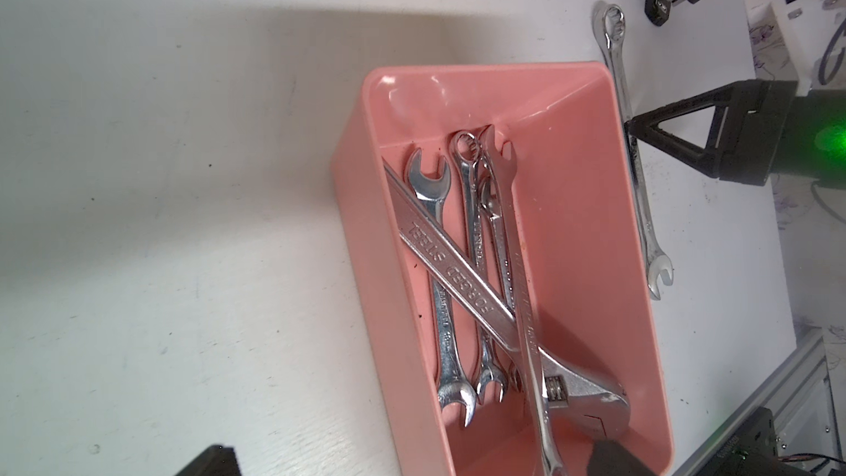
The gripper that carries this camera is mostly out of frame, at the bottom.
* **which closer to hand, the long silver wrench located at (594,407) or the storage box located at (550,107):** long silver wrench
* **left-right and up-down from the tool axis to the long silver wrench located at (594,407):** right 115 mm / down 108 mm
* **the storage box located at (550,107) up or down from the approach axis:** up
